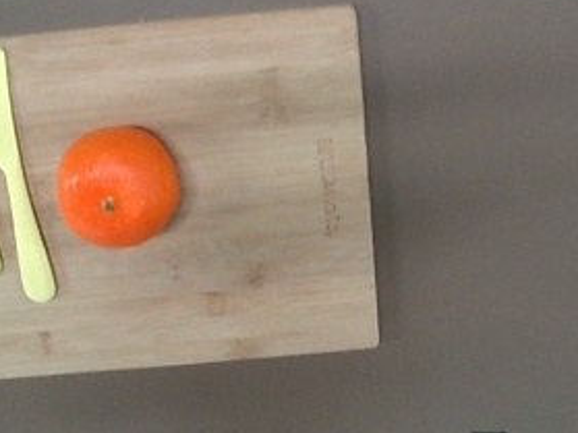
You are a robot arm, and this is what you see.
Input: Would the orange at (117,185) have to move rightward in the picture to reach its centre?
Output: Yes.
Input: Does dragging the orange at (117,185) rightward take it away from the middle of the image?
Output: No.
